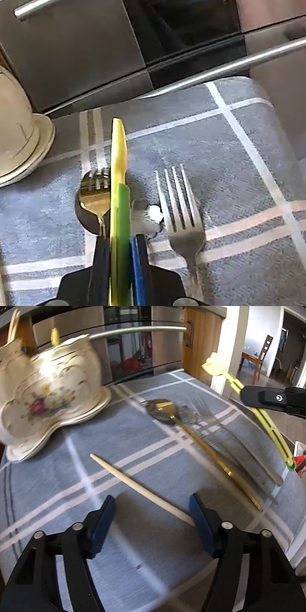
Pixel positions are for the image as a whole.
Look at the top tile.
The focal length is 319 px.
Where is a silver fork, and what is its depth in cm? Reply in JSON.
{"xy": [180, 213], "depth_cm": 20.9}
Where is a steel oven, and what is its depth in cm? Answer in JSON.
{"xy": [172, 1], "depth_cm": 45.2}
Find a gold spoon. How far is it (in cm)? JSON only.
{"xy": [86, 218], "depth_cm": 22.1}
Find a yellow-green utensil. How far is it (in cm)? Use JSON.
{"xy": [119, 202], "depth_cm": 13.3}
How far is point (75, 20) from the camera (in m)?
0.444
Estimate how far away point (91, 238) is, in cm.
22.1
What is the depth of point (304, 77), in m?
0.582
